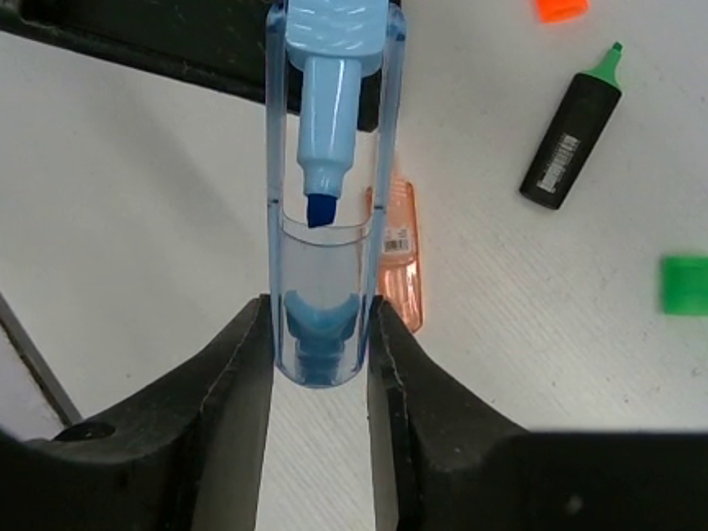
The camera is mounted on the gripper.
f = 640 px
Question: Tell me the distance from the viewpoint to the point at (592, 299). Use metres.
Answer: Its depth is about 0.347 m.

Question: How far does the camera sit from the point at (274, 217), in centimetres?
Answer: Maybe 13.2 cm.

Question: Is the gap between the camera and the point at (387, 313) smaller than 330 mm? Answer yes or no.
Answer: yes

